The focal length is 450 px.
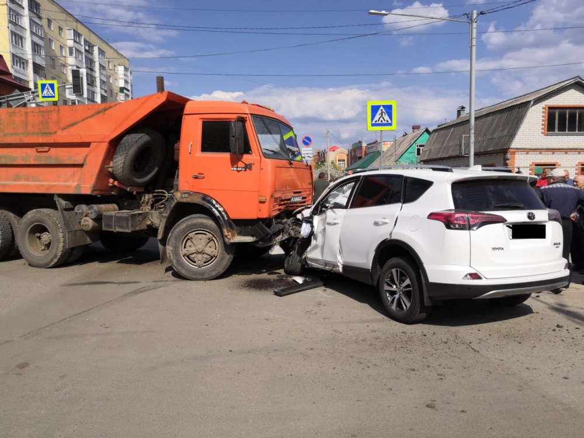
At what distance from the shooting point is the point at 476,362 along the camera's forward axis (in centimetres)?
409

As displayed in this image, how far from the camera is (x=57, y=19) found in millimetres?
60656

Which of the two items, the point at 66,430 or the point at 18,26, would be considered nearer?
the point at 66,430

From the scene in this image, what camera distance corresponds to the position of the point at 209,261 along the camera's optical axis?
23.5 feet

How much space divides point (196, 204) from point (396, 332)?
150 inches

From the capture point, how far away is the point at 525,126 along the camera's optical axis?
2495cm

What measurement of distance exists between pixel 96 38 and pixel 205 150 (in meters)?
79.1

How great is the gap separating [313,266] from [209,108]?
2876 mm

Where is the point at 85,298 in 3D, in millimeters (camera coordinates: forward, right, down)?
(6426, -2917, 1118)

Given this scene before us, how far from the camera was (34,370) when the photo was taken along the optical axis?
405 centimetres

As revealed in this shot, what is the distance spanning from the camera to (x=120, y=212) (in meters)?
7.56

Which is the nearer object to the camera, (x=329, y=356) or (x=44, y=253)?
(x=329, y=356)

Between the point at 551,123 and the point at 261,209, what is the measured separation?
81.2 feet

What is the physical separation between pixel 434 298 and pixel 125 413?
3.03 metres

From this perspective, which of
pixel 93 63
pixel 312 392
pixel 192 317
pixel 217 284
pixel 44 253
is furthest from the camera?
pixel 93 63

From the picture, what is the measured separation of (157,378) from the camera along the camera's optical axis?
3.85 meters

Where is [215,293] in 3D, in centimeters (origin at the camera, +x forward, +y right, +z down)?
(654, -110, 107)

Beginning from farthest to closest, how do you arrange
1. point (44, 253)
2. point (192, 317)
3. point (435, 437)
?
point (44, 253)
point (192, 317)
point (435, 437)

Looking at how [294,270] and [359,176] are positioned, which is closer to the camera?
[359,176]

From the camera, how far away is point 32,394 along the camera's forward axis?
360cm

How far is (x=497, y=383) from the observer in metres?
3.68

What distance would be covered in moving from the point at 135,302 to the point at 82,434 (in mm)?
3230

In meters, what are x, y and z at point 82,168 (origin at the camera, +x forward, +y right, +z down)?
(7.60, -3.50, -0.84)
